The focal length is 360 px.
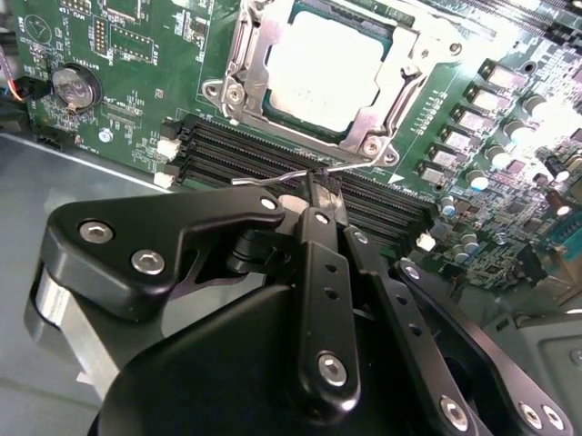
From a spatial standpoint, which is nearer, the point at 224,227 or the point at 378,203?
the point at 224,227

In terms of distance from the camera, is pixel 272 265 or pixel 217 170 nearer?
pixel 272 265

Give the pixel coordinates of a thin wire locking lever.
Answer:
[272,178]

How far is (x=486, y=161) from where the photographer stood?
177 millimetres

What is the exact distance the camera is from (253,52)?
6.04 inches

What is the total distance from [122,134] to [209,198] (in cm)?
12.4

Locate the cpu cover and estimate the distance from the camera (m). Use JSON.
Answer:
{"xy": [381, 119], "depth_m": 0.164}

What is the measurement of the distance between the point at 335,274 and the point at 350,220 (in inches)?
4.76

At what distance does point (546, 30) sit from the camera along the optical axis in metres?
0.138

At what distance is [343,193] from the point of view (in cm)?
19.7

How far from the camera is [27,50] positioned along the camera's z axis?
0.173 m

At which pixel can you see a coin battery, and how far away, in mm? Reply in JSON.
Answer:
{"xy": [73, 84], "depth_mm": 174}

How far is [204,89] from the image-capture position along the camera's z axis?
6.77 inches

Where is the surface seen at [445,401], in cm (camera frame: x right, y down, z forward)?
(2.9, 3.5, 6.7)

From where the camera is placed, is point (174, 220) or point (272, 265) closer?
point (174, 220)

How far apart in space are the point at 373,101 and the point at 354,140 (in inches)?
0.81

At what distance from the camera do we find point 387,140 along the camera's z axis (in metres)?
0.171

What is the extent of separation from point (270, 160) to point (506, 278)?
0.164 meters

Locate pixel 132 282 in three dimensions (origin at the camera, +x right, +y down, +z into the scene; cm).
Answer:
(-3.0, 1.3, 6.7)

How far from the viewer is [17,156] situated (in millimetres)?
191
